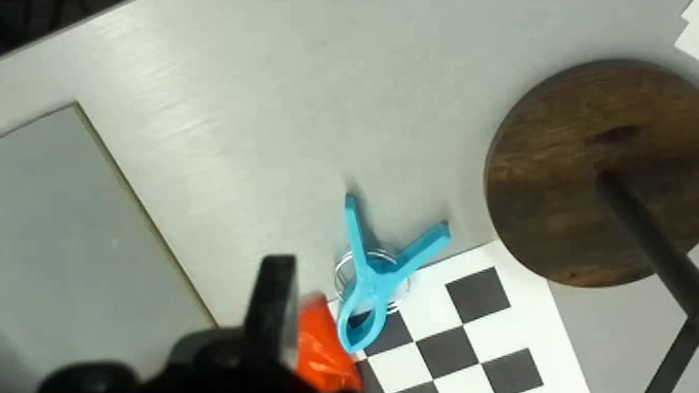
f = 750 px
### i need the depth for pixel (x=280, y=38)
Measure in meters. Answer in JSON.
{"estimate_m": 0.488}

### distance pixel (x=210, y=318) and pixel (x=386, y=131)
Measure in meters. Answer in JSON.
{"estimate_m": 0.203}

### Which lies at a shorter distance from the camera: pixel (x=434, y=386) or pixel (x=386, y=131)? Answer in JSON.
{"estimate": "pixel (x=386, y=131)"}

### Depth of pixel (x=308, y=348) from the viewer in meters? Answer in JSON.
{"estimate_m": 0.582}

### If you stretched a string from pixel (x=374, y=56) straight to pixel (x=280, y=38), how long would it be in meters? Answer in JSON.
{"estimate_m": 0.062}

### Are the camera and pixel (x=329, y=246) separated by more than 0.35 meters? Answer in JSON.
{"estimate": true}

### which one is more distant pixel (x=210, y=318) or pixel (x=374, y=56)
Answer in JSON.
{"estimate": "pixel (x=210, y=318)"}

